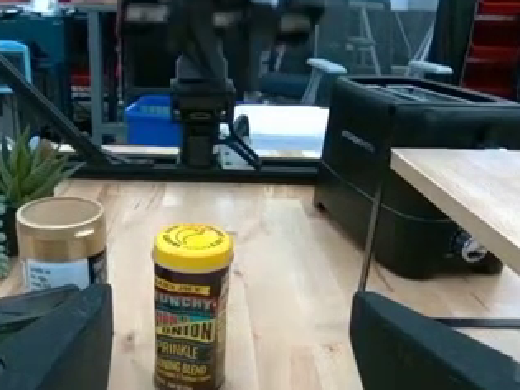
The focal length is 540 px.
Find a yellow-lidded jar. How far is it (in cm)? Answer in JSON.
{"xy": [192, 247], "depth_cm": 31.4}
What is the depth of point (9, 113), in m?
2.700
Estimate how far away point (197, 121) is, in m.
0.739
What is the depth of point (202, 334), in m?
0.330
